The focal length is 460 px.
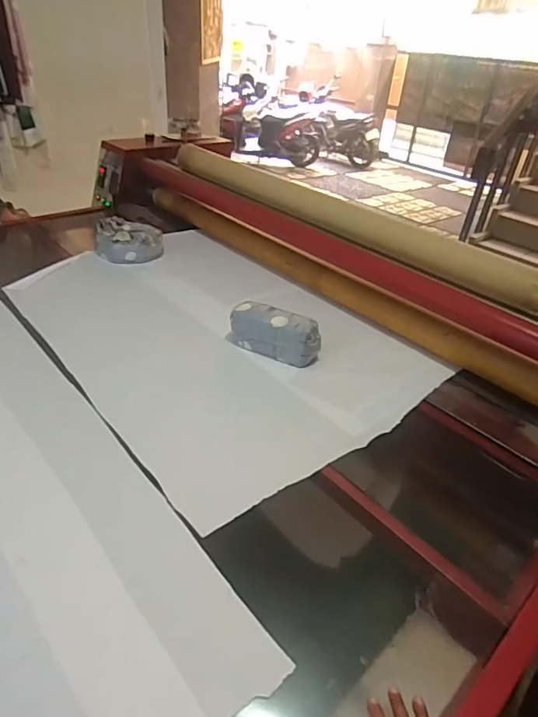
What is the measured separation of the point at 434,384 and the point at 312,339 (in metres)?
0.349

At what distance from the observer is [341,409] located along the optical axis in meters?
1.100

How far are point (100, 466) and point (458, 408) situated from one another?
83.3 cm

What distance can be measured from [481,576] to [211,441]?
86.6 centimetres

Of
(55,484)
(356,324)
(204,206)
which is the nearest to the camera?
(55,484)

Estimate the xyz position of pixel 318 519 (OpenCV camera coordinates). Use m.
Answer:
(0.179, 0.586, 1.686)

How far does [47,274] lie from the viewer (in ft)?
5.078

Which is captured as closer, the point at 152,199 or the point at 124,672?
the point at 124,672

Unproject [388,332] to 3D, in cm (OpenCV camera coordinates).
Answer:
(36.8, -8.0, 143.3)

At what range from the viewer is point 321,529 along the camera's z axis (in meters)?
1.687

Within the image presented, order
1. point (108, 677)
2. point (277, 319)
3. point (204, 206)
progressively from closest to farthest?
1. point (108, 677)
2. point (277, 319)
3. point (204, 206)

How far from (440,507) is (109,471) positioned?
965 mm

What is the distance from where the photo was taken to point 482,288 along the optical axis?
50.92 inches

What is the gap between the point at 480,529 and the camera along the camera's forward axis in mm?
1309

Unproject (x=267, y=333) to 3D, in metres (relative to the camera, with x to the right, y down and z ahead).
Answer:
(-0.005, -0.066, 1.208)

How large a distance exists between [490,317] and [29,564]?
3.944ft

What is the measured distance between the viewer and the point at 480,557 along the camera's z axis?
1309 millimetres

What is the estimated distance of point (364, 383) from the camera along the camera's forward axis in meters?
1.191

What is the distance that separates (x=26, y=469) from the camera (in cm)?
88.1

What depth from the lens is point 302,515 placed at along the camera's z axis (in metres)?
1.720

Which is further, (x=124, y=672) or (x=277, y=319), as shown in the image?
(x=277, y=319)

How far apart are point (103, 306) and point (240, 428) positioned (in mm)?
661
